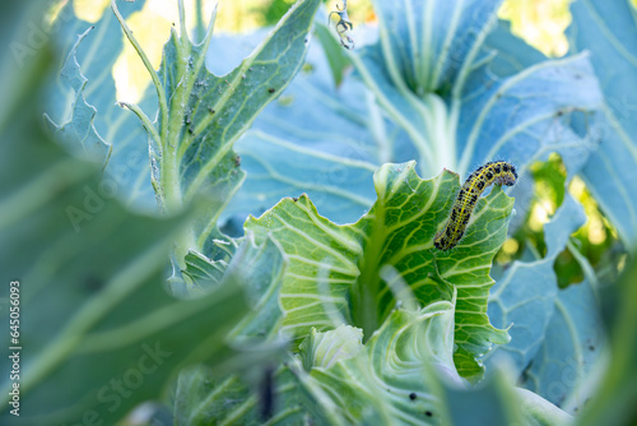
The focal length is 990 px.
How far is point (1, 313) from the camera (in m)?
0.21
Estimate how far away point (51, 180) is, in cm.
19.8
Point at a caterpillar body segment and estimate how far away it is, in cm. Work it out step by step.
Location: (472, 199)
Endpoints: (436, 248), (503, 161)
Size in the image = √((503 − 436)² + (248 − 161)²) = 110 px
Real size ≈ 3.4 cm
Depth = focal length × real size ÷ size in the image = 990 × 3.4 ÷ 110 = 30.6 cm
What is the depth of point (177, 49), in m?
0.30
